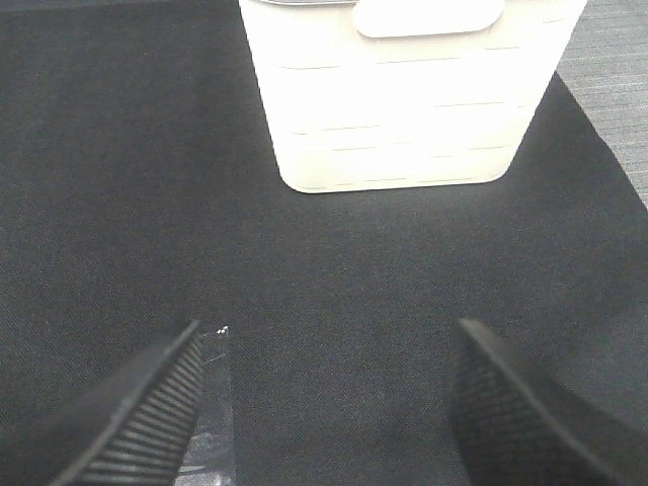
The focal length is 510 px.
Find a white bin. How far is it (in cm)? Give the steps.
Location: (388, 93)
Edge pixels: (261, 96), (542, 96)
Size in the image = 542 - 261 = 281 px
Real size ≈ 20.7 cm
Distance = focal length × real size / size in the image = 510 × 20.7 / 281 = 37.6 cm
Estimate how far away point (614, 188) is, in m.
0.455
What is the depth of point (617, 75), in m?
0.652
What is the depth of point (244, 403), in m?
0.344
